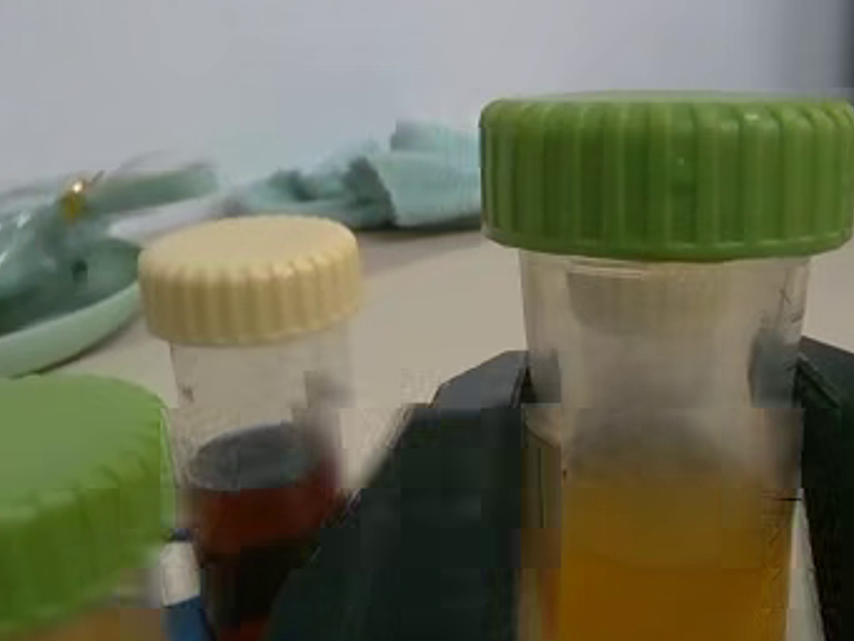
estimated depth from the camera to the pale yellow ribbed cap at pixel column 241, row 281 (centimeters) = 14.2
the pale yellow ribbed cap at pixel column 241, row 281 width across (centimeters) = 3.2
